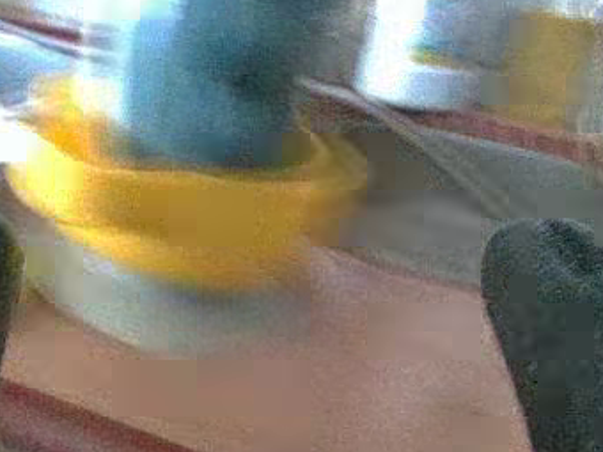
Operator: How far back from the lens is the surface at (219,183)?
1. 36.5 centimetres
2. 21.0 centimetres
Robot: 2
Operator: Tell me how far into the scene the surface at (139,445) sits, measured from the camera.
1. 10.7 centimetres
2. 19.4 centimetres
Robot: 2
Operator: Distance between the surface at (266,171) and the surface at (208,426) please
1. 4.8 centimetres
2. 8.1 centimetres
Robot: 2
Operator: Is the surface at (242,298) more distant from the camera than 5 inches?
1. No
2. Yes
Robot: 2
